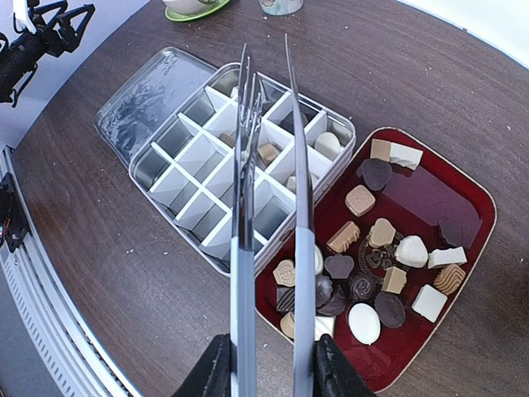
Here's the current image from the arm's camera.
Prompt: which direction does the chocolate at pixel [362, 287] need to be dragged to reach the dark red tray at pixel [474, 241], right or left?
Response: Right.

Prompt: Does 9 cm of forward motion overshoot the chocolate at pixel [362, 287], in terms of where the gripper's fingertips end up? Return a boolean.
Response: False

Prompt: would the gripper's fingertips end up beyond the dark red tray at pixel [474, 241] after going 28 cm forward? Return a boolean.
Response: True

